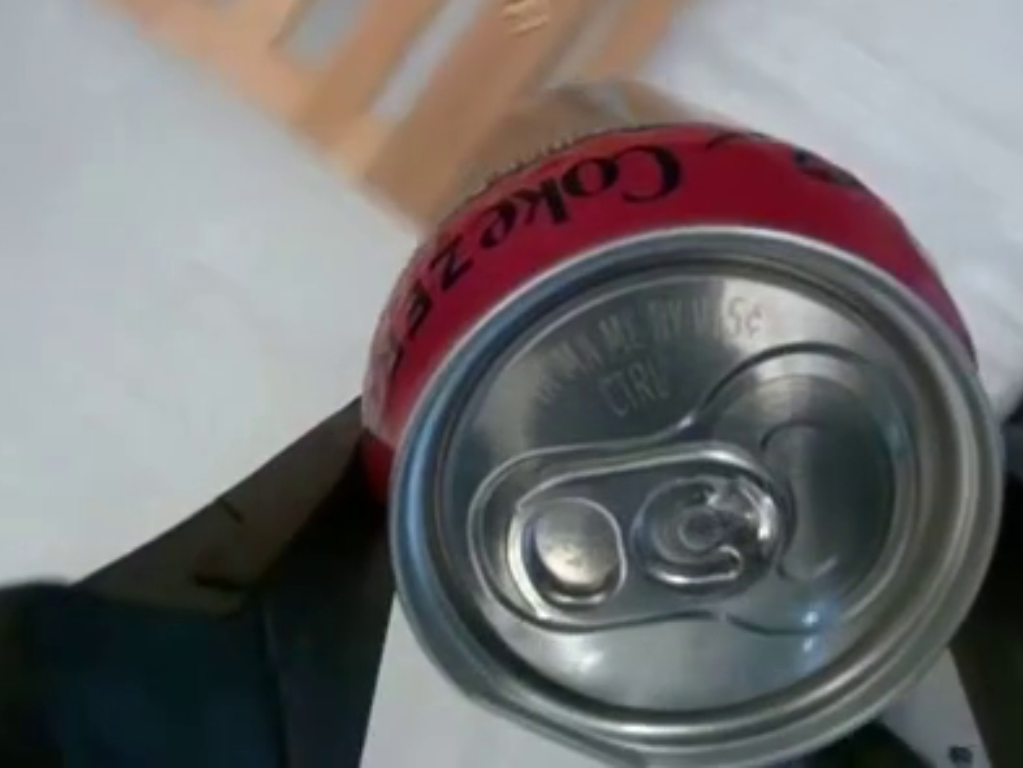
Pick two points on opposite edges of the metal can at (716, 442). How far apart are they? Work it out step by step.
True span ≈ 5.6 cm
Edges: (378, 442), (1003, 442)
Apparent span = 1003 − 378 = 625 px
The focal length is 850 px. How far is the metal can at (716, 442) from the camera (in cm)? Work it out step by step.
Distance = focal length × true span / apparent span = 850 × 5.6 / 625 = 7.6 cm
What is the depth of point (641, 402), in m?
0.074
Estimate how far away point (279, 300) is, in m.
0.384
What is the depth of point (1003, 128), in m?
0.354
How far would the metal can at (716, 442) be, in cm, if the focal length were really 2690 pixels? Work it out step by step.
Distance = focal length × true span / apparent span = 2690 × 5.6 / 625 = 24.1 cm
